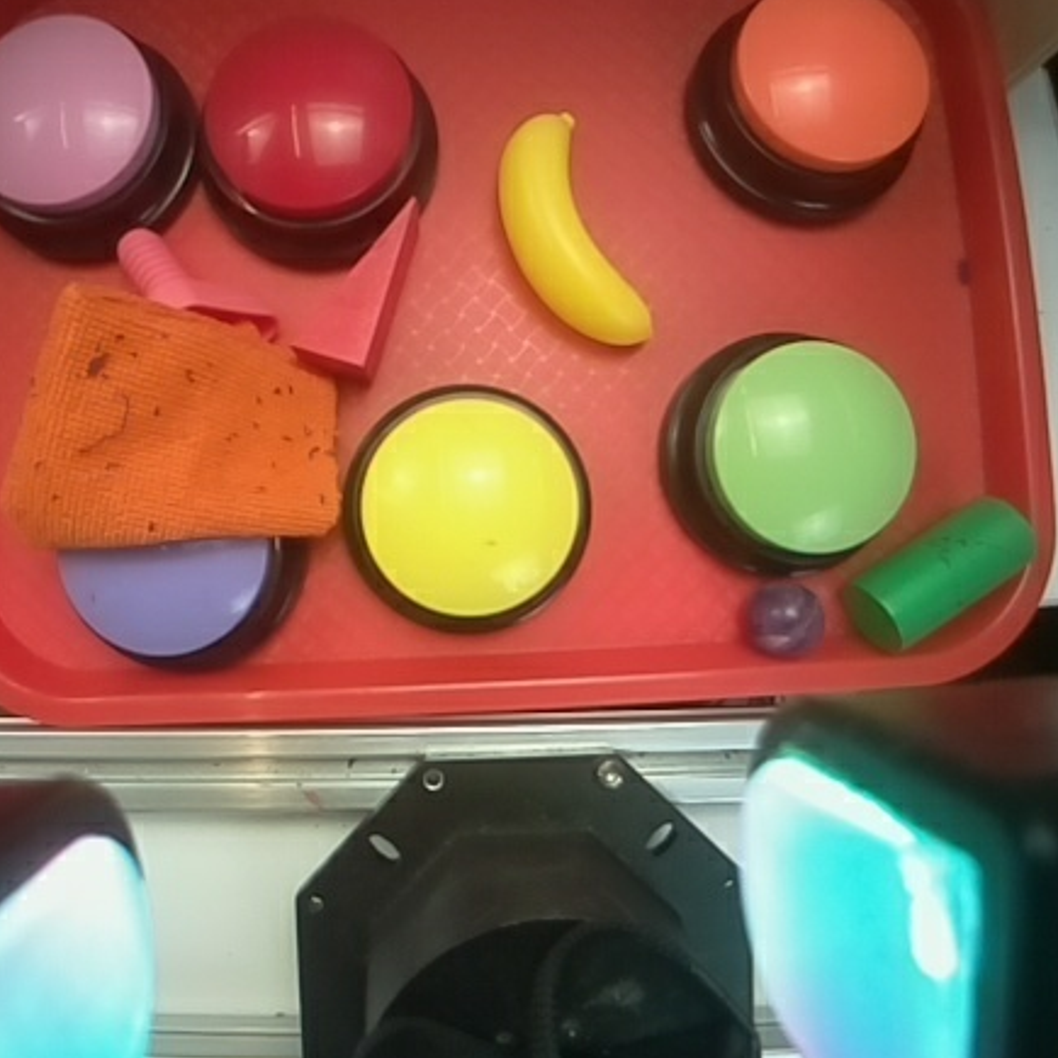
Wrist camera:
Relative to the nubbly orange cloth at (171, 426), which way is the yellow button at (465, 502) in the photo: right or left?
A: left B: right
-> B
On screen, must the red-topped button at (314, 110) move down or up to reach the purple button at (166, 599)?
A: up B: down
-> B
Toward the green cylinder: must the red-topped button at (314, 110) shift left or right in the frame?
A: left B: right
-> B
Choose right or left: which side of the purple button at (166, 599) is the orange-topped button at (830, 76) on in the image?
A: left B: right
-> B
